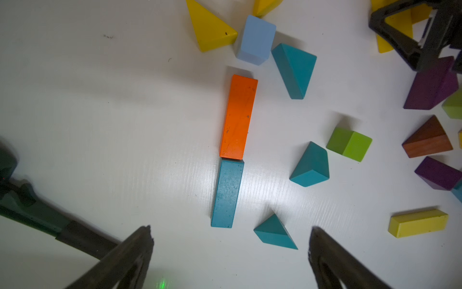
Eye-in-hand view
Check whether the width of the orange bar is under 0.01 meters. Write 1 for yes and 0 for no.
0

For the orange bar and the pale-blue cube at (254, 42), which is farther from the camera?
orange bar

